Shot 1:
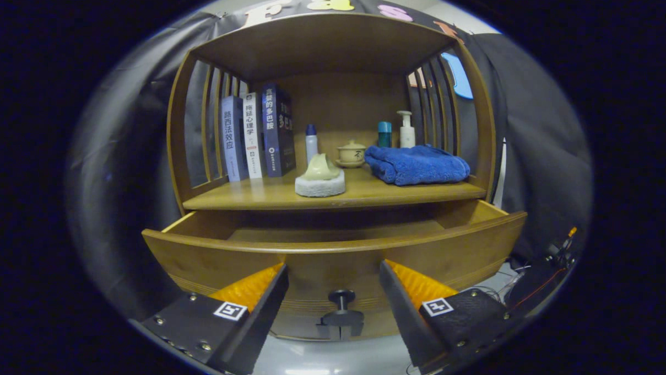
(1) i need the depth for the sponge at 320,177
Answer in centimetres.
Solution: 24.4 cm
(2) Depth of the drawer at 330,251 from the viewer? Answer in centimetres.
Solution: 13.4 cm
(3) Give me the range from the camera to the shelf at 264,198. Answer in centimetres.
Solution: 25.2 cm
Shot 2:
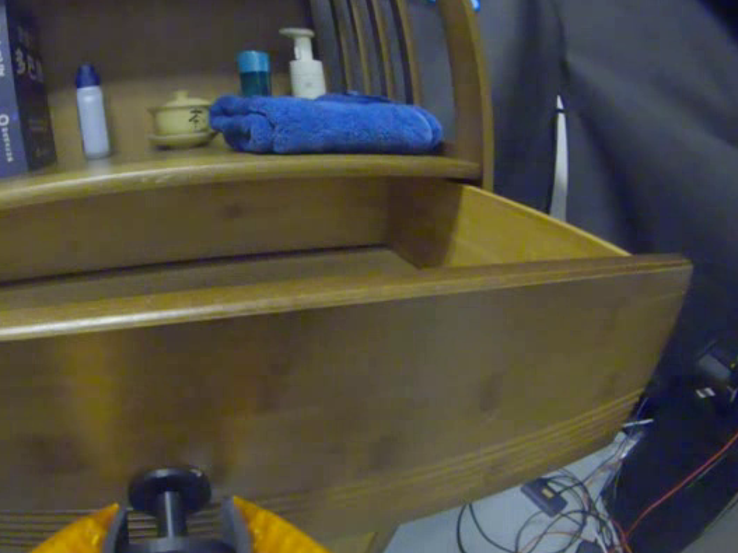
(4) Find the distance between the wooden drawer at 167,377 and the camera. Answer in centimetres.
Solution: 11.3 cm
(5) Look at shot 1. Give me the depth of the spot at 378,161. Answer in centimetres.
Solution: 33.4 cm
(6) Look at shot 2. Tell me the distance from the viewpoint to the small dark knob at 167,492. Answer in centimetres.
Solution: 11.9 cm
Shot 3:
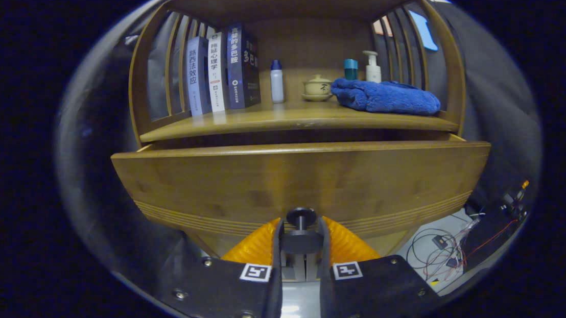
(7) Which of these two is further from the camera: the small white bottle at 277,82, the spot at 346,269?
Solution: The small white bottle at 277,82
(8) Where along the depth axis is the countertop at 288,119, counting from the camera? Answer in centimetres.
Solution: 18.4 cm
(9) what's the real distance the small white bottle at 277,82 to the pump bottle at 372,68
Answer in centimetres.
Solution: 27.5 cm
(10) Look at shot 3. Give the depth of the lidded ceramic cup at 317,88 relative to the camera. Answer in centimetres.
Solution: 37.3 cm
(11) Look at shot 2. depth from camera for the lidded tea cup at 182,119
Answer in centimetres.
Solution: 46.7 cm
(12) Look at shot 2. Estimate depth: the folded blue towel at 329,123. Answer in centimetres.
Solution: 34.9 cm
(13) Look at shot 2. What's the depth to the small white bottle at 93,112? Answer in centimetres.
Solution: 42.9 cm
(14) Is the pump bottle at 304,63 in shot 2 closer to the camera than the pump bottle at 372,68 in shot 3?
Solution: No
